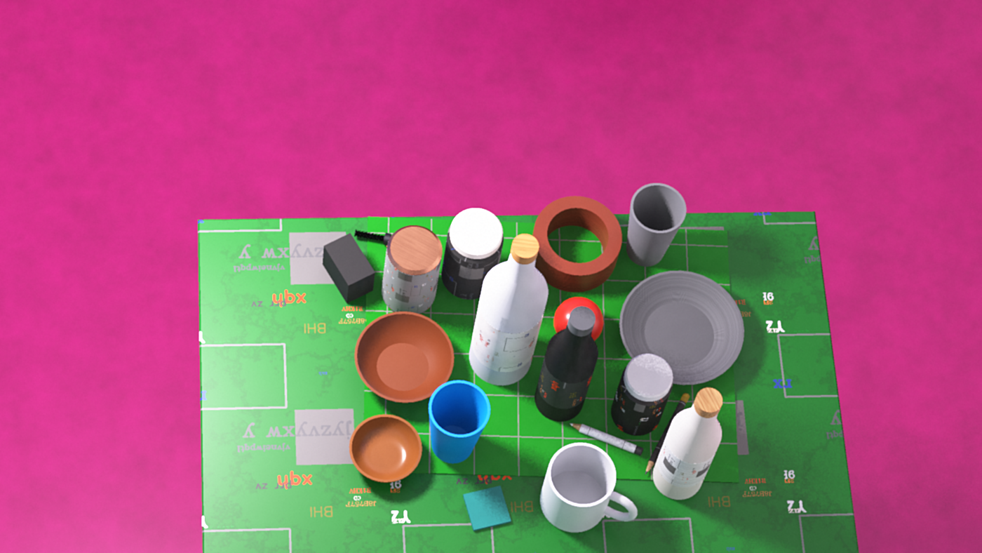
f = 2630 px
From where the picture was taken, the spot at pixel (282, 401) is about 10.3 feet away.
From where the picture was taken, the bottle located at (689, 447) is about 9.8 feet away.
From where the picture was taken, the tile located at (487, 508) is about 10.2 feet away.
From where the picture was taken, the cup located at (654, 222) is about 10.7 feet away.
From where the picture was taken, the spot at pixel (125, 354) is about 13.5 feet away.
From where the picture was taken, the spot at pixel (623, 208) is about 14.2 feet away.
Of the spot at pixel (629, 358) and the spot at pixel (444, 150), the shallower in depth is the spot at pixel (629, 358).
